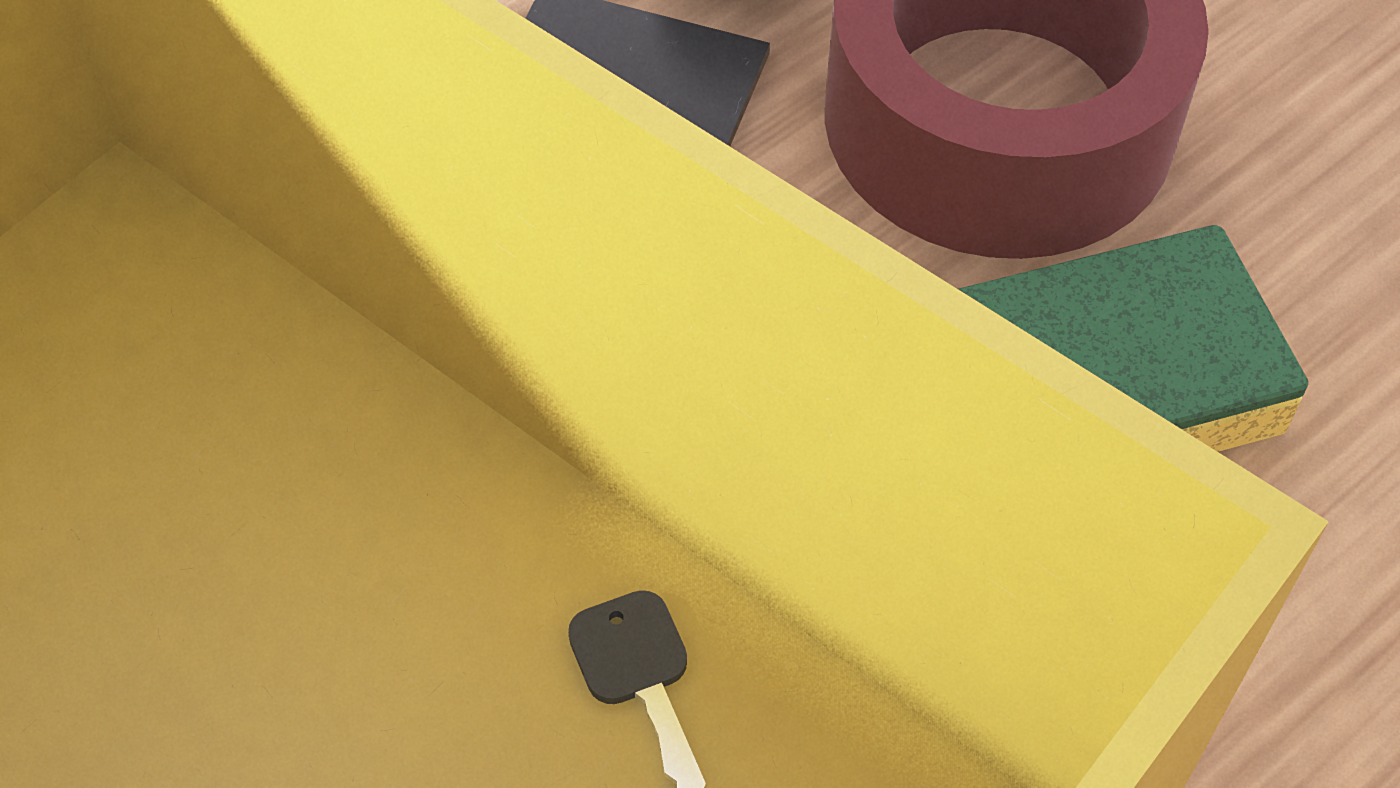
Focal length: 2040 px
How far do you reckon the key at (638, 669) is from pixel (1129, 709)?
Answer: About 13.7 centimetres.
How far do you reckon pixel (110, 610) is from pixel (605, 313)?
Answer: About 16.5 centimetres.
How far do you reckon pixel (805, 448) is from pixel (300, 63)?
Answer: About 16.1 centimetres.
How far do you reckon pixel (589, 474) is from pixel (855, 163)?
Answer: About 13.2 centimetres.
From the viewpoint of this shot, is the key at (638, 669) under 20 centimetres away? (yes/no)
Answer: No.
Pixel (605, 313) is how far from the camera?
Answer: About 49.4 centimetres.
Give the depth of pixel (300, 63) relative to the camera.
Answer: About 51.1 centimetres.
